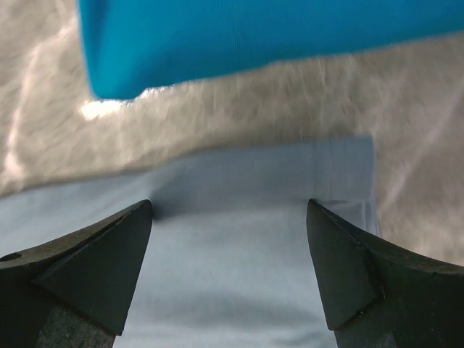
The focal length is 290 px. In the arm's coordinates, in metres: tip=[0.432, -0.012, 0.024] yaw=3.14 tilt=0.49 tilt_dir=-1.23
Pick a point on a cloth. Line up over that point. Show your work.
Cloth: pixel (228, 277)
Where the gripper would land: (229, 203)
Gap right in the image ≈ -0.001 m
Gap up in the image ≈ -0.049 m
Image right, in the arm's axes = (cos(yaw), sin(yaw)) = (cos(3.14), sin(3.14)) = (-1.000, 0.002)
Image up, in the arm's axes = (-sin(yaw), cos(yaw)) = (-0.002, -1.000)
Move = gap right × image right + gap up × image up = -0.001 × (-1.000, 0.002) + (-0.049) × (-0.002, -1.000) = (0.001, 0.049) m
Target = tip + move = (0.432, -0.012) + (0.001, 0.049) = (0.433, 0.037) m
Distance to move = √(0.001² + 0.049²) = 0.049 m
Lined up before the move (within 0.02 m)? 0.049 ≥ 0.02, so no
